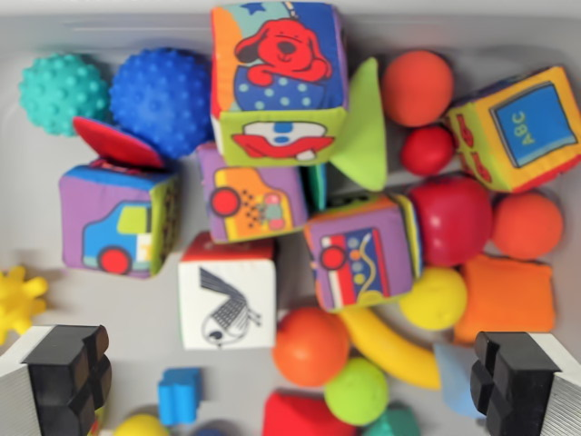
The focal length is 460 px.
purple cube position in the image - [116, 221]
bin pixel - [136, 27]
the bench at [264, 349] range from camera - can't see any bench
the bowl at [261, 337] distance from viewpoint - not visible
far object the surface at [151, 75] vs the surface at [270, 367] - the surface at [270, 367]
real distance the surface at [308, 203] to the white cube at [227, 295] - 10 cm
closest to lens, the surface at [478, 99] or the surface at [14, 103] - the surface at [478, 99]
